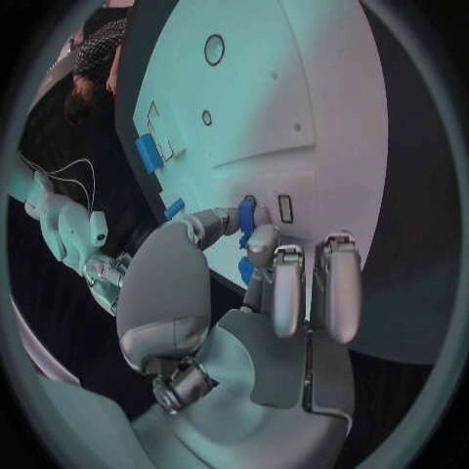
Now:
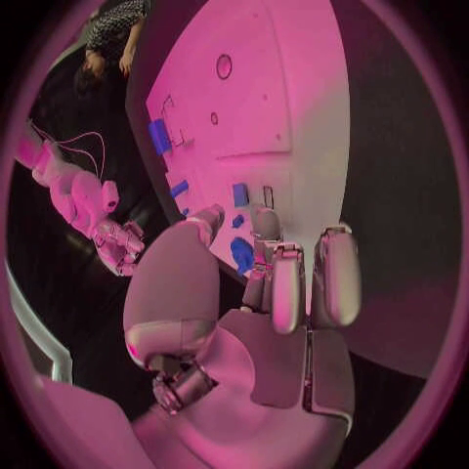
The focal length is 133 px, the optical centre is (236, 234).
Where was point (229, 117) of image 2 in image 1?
[226, 112]
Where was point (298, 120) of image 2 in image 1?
[323, 102]
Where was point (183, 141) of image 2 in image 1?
[173, 153]
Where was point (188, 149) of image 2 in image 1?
[179, 161]
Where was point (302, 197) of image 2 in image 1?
[330, 205]
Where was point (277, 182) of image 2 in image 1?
[297, 188]
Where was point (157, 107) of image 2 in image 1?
[144, 120]
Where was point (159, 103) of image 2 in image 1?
[145, 113]
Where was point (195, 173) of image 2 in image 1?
[191, 189]
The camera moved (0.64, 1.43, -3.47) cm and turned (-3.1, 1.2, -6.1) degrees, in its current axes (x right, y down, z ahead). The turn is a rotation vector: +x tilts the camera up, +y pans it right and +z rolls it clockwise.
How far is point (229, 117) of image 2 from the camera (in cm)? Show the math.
In image 1: (226, 112)
Lens distortion: too large to triangulate
Depth ≈ 12.3 cm
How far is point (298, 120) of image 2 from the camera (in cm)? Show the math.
In image 1: (323, 102)
Lens distortion: too large to triangulate
Depth ≈ 8.6 cm
